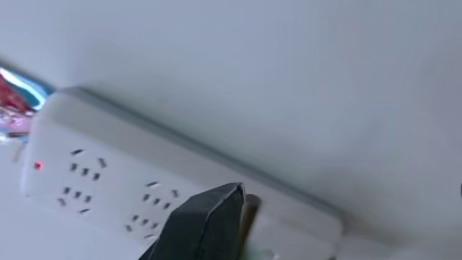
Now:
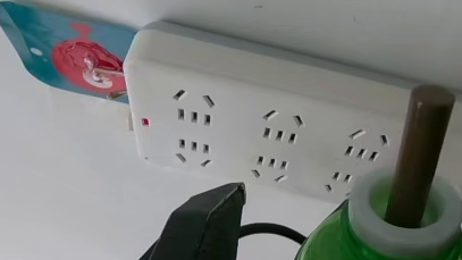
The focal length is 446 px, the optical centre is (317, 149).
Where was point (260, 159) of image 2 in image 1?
[135, 217]
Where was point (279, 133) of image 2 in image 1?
[157, 200]
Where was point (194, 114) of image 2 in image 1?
[85, 170]
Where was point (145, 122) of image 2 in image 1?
[37, 166]
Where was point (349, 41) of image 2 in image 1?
[230, 140]
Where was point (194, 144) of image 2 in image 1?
[78, 194]
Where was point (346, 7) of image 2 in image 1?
[232, 116]
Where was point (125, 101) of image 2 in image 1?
[23, 140]
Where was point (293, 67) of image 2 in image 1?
[180, 151]
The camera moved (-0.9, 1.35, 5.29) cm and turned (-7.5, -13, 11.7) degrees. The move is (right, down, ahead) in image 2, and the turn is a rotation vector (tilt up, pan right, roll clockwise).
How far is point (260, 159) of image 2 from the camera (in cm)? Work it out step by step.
In image 1: (135, 217)
Lens distortion: small
Without the rotation = (135, 217) rotated by (7.5, 13, -11.7) degrees = (256, 179)
Parallax in y = 179 - 159 = 20 px
Pixels from centre = 179 - 149 = 30 px
Depth = (focal length * move down - pixels from centre * move ahead) / parallax = (446 * 1.35 - 30 * 5.29) / 20 = (602.1 - 158.7) / 20 = 443.4 / 20 = 22.2 cm
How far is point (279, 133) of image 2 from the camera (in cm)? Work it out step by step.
In image 1: (157, 200)
Lens distortion: small
Without the rotation = (157, 200) rotated by (7.5, 13, -11.7) degrees = (272, 160)
Parallax in y = 160 - 133 = 27 px
Pixels from centre = 160 - 149 = 11 px
Depth = (focal length * move down - pixels from centre * move ahead) / parallax = (446 * 1.35 - 11 * 5.29) / 27 = (602.1 - 58.19) / 27 = 543.91 / 27 = 20.1 cm
